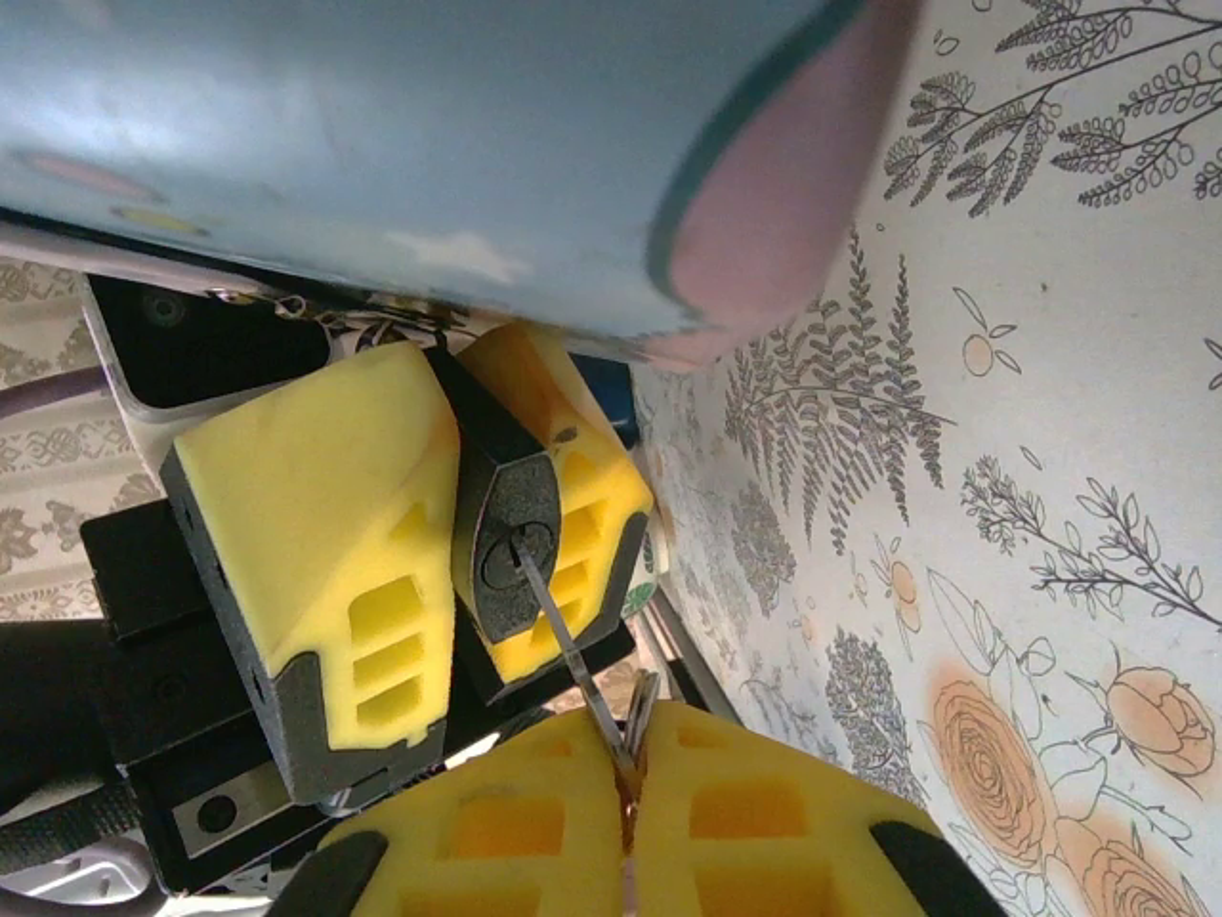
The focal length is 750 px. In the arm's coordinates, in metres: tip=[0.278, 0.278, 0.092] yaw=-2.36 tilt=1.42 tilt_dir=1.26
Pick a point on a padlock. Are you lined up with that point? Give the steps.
Padlock: pixel (506, 554)
Going straight down, the gripper lands at: (1191, 629)
Error right in the image ≈ -0.023 m
Error up in the image ≈ 0.011 m
Image right, in the arm's axes = (cos(yaw), sin(yaw)) = (cos(-2.36), sin(-2.36)) = (-0.710, -0.704)
Image up, in the arm's axes = (-sin(yaw), cos(yaw)) = (0.704, -0.710)
Move = error right × image right + error up × image up = -0.023 × (-0.710, -0.704) + 0.011 × (0.704, -0.710) = (0.024, 0.008) m
Target = tip + move = (0.278, 0.278) + (0.024, 0.008) = (0.302, 0.286) m
Length of the move = √(0.024² + 0.008²) = 0.025 m
Lined up (within 0.02 m)? 0.025 ≥ 0.02, so no
